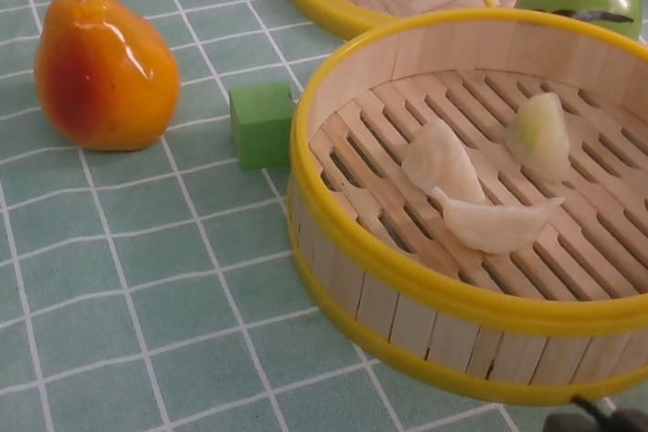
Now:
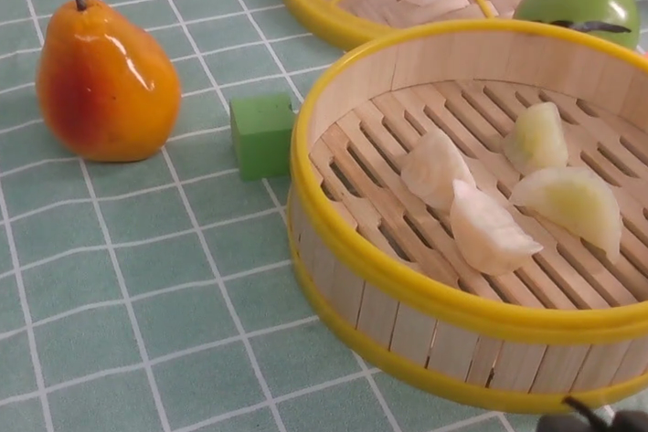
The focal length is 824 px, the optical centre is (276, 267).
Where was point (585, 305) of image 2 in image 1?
[586, 297]
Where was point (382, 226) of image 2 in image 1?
[382, 217]
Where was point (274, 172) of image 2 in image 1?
[274, 161]
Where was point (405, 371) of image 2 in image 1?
[405, 362]
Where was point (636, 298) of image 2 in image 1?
[637, 289]
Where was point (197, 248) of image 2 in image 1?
[197, 239]
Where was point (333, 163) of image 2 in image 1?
[333, 152]
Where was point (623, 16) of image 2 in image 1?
[626, 6]
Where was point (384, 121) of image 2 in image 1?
[384, 110]
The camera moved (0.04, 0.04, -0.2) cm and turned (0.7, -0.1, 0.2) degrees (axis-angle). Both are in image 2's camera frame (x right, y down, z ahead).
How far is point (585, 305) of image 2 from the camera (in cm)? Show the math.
Same point in image 1: (586, 297)
Lens distortion: small
Without the rotation = (586, 297) rotated by (-0.7, 0.1, -0.2) degrees = (588, 306)
Shift in x = 588 − 585 = 3 px, too small to triangulate
Depth by eye ≈ 37.8 cm
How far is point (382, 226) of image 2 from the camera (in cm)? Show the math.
Same point in image 1: (382, 217)
Lens distortion: small
Without the rotation = (382, 217) rotated by (-0.7, 0.1, -0.2) degrees = (383, 227)
Shift in x = 383 − 382 = 1 px, too small to triangulate
Depth by eye ≈ 41.6 cm
